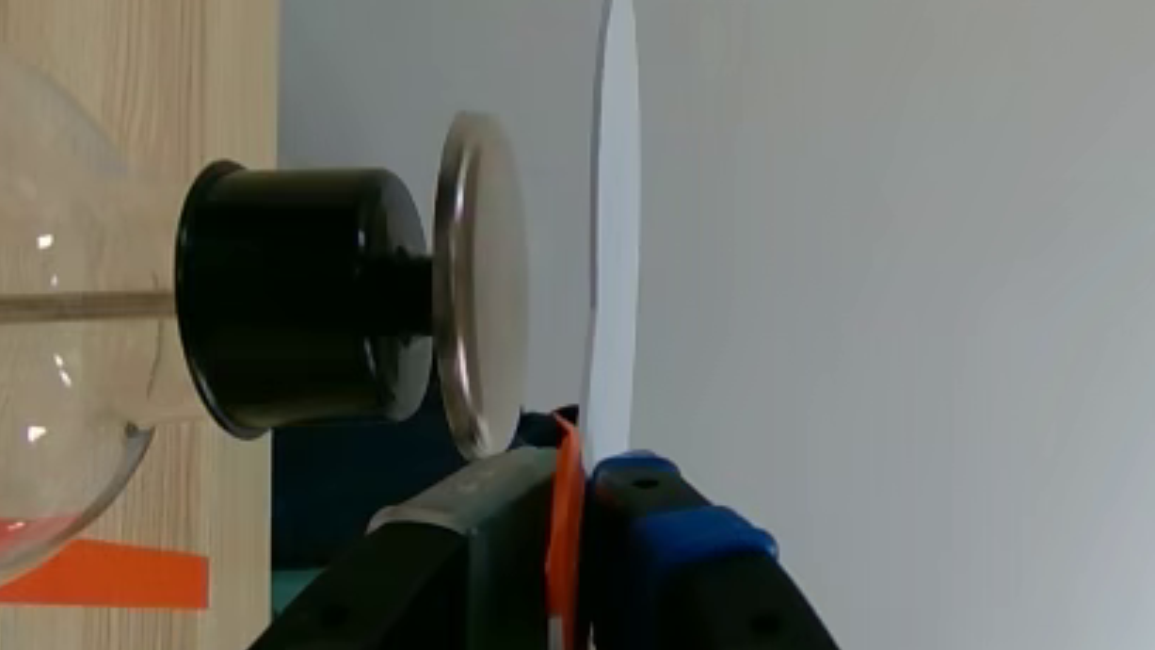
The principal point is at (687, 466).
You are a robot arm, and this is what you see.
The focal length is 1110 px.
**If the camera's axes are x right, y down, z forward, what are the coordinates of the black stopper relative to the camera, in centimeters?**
-4.9, -2.5, 14.0

